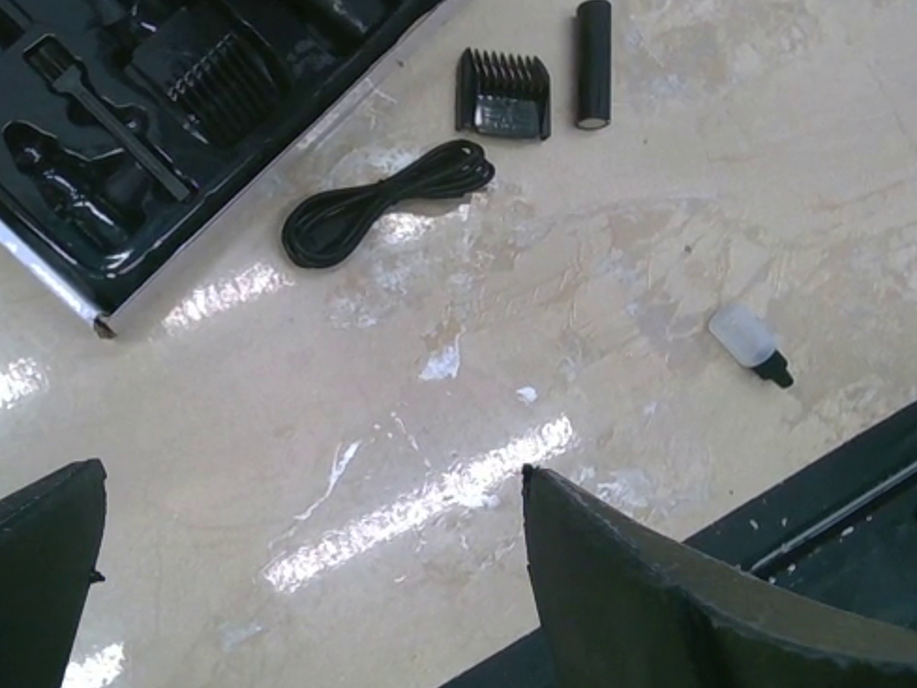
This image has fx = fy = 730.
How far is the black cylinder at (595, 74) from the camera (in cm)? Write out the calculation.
Real span ~ 6.9 cm
Endpoints: (595, 0), (595, 130)
Apparent span = 130 - 0 = 130 px
Depth = focal length * real span / apparent span = 730 * 6.9 / 130 = 38.7 cm
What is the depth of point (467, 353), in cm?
36.9
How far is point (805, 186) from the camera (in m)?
0.421
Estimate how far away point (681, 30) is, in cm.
41.1
